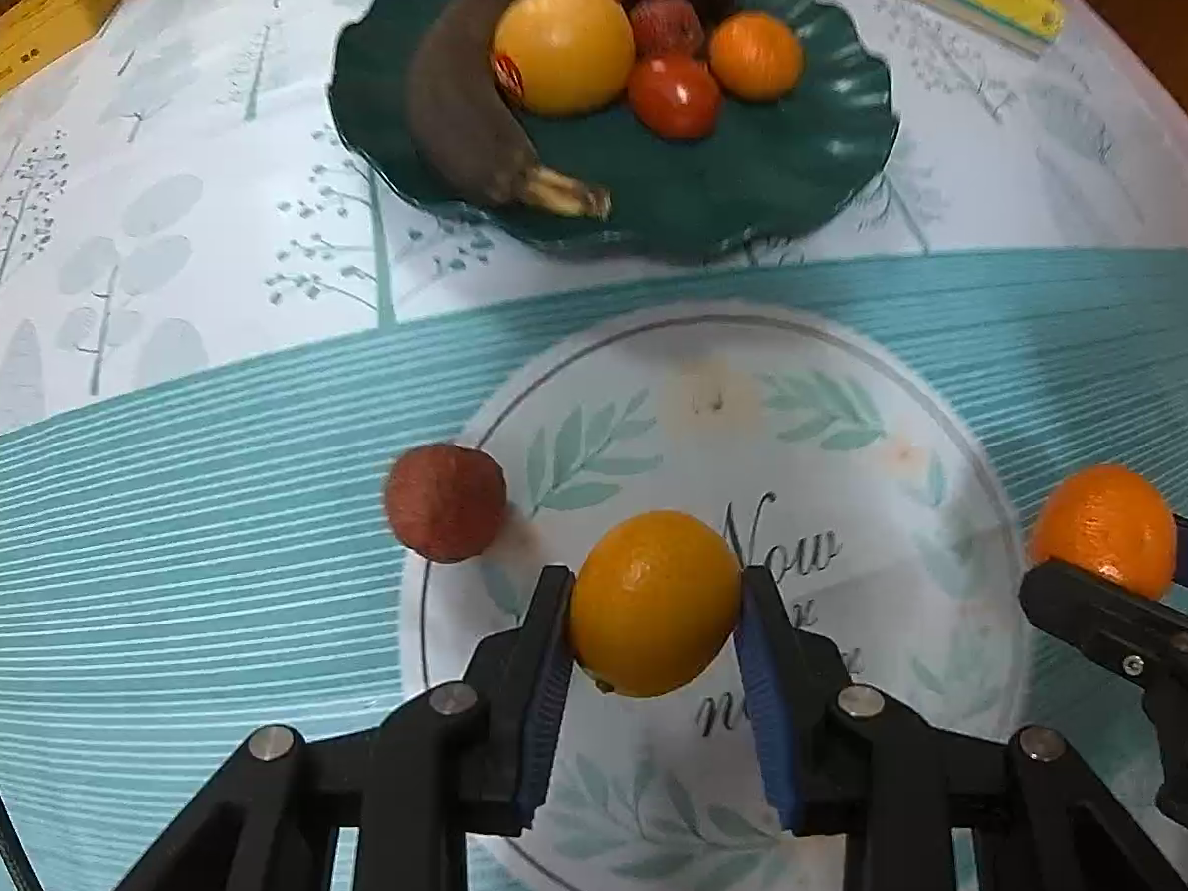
Would it be false to say the small yellow-orange fruit @ 650,588 is to the left of the brown-red lychee @ 445,504 from the camera's view? Yes
After turning this image a quarter turn counterclockwise, is the brown-red lychee @ 445,504 above or below the small yellow-orange fruit @ 650,588? Below
